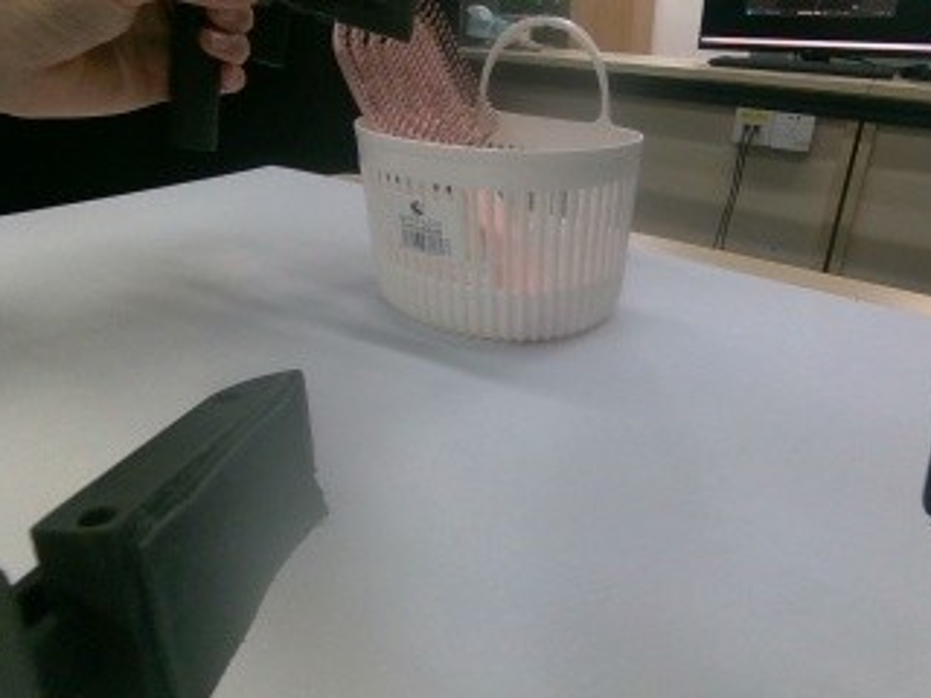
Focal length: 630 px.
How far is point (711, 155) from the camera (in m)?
1.506
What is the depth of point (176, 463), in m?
0.063
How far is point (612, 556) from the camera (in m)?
0.207
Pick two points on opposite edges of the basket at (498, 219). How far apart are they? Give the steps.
True size ~ 14.4 cm
Opposite edges: (366, 204), (637, 164)
Size in pixels = sqrt((637 - 366)**2 + (204 - 164)**2) = 274 px
